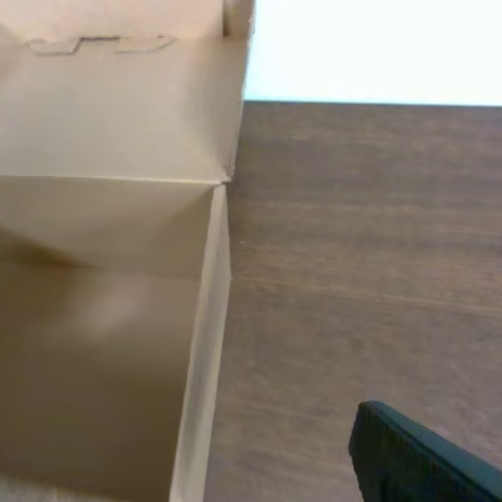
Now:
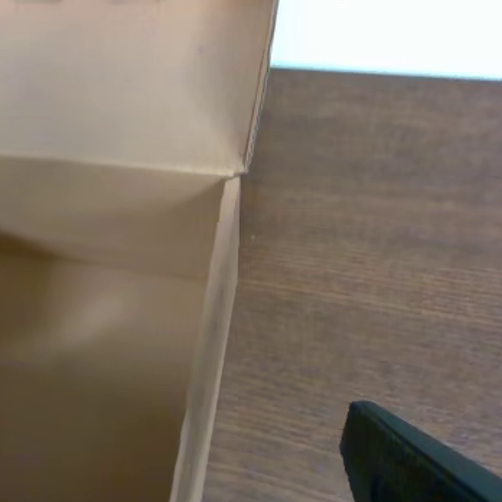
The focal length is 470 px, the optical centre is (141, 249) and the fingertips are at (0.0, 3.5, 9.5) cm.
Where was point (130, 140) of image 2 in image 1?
[134, 160]
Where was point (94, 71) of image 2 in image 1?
[104, 108]
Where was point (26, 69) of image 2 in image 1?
[49, 109]
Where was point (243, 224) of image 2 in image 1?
[232, 229]
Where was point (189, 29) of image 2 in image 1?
[181, 74]
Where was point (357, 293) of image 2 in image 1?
[331, 284]
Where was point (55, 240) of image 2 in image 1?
[74, 249]
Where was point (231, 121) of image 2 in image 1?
[216, 143]
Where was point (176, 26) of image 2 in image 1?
[170, 71]
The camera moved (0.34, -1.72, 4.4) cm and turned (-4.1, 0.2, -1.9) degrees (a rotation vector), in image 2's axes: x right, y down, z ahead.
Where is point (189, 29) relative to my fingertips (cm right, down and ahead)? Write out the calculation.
In image 1: (181, 74)
Lens distortion: small
Without the rotation = (181, 74) rotated by (4.1, -0.2, 1.9) degrees = (187, 36)
Parallax in y = 36 - 29 = 7 px, too small to triangulate
Depth by eye: about 18.9 cm
Right of the camera = (x - centre x) * depth / focal length = (189 - 141) * 18.9 / 470 = 1.9 cm
Down from the camera = (y - centre y) * depth / focal length = (29 - 249) * 18.9 / 470 = -8.8 cm
From the fingertips = (right, down, depth) - fingertips = (1.9, -8.8, 18.9) - (0.0, 3.5, 9.5) = (1.9, -12.3, 9.4) cm
Between the fingers? no
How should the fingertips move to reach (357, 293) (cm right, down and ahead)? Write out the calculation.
In image 1: (331, 284)
Lens distortion: small
Without the rotation = (331, 284) rotated by (4.1, -0.2, 1.9) degrees = (328, 257)
Parallax in y = 257 - 293 = -36 px
Pixels from centre = 257 - 249 = 8 px
Depth = (focal length * move down - pixels from centre * move ahead) / parallax = (470 * (-1.72) - 8 * 4.4) / (-36) = (-808.4 - 35.2) / (-36) = -843.6 / (-36) = 23.4 cm
Right of the camera = (x - centre x) * depth / focal length = (357 - 141) * 23.4 / 470 = 10.8 cm
Down from the camera = (y - centre y) * depth / focal length = (293 - 249) * 23.4 / 470 = 2.2 cm
From the fingertips = (right, down, depth) - fingertips = (10.8, 2.2, 23.4) - (0.0, 3.5, 9.5) = (10.8, -1.3, 13.9) cm
Between the fingers? no
